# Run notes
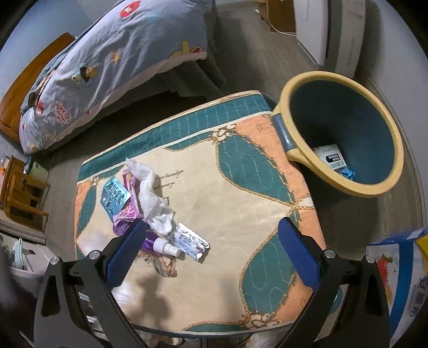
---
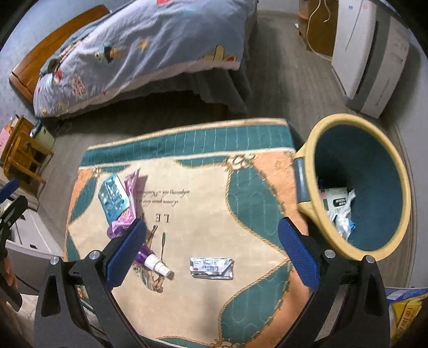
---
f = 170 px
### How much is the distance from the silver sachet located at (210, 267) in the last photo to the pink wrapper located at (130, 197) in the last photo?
~17.4 cm

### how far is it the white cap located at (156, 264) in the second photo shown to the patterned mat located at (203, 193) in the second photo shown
~12.9 cm

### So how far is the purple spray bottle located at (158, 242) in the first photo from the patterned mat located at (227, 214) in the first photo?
~10.7 cm

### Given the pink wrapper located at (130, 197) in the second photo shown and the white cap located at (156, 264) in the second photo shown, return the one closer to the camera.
The white cap

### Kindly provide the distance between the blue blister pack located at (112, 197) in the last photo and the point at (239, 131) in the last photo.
~26.7 cm

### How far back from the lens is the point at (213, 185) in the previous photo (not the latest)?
~24.3 cm

